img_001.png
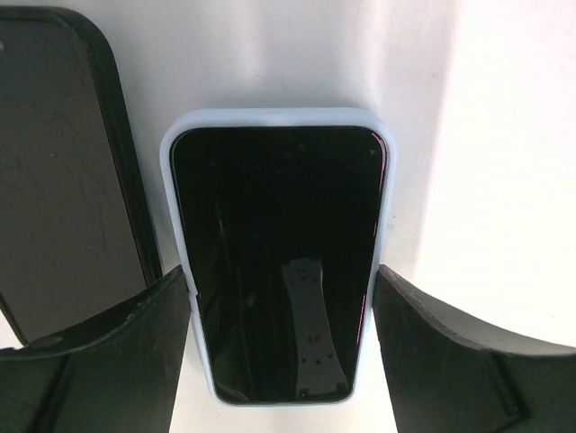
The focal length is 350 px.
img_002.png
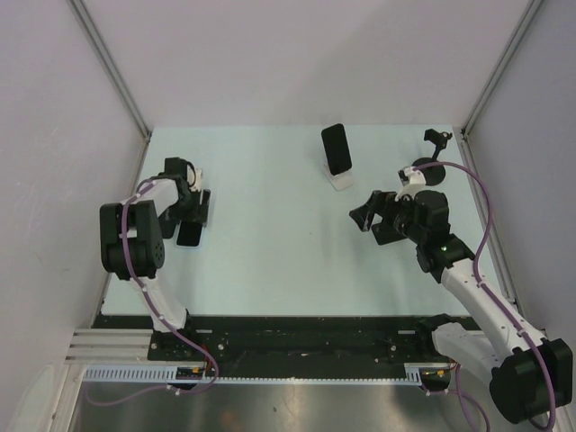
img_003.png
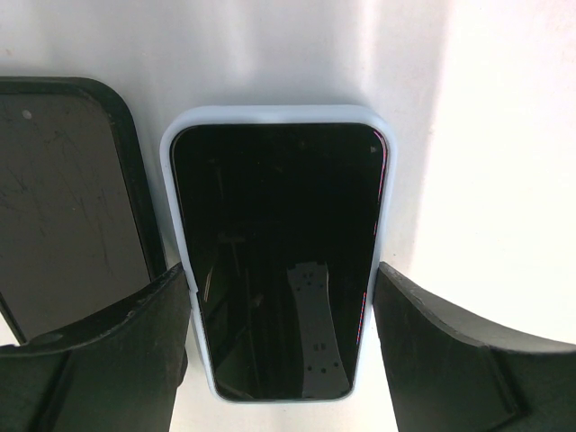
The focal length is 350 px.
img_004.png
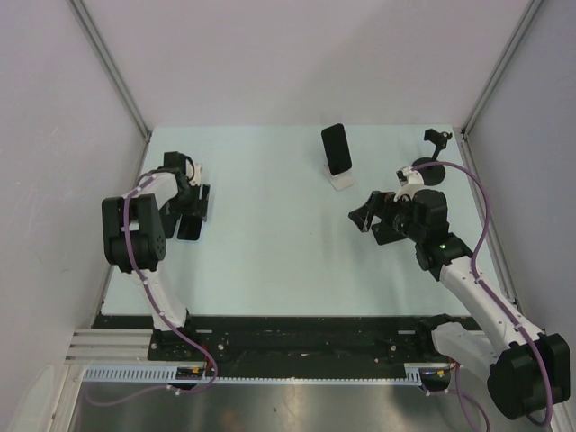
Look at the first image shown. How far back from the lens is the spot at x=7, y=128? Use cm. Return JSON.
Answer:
{"answer_cm": 11.7}
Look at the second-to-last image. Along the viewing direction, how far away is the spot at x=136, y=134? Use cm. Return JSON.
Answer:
{"answer_cm": 12.2}
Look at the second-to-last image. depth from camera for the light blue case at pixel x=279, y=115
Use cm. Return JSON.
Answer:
{"answer_cm": 10.5}
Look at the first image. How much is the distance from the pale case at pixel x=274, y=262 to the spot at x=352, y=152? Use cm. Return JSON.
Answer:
{"answer_cm": 4.8}
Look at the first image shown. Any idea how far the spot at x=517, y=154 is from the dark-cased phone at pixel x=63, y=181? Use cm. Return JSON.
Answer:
{"answer_cm": 16.3}
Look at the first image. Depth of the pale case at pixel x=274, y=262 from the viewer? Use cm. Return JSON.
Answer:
{"answer_cm": 12.9}
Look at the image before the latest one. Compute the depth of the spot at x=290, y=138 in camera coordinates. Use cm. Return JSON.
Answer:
{"answer_cm": 10.8}
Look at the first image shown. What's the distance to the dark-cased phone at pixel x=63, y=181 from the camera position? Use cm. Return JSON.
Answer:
{"answer_cm": 12.6}
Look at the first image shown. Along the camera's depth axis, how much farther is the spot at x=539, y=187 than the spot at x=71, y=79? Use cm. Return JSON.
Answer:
{"answer_cm": 2.2}
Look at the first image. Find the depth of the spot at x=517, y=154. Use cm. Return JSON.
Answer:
{"answer_cm": 12.4}
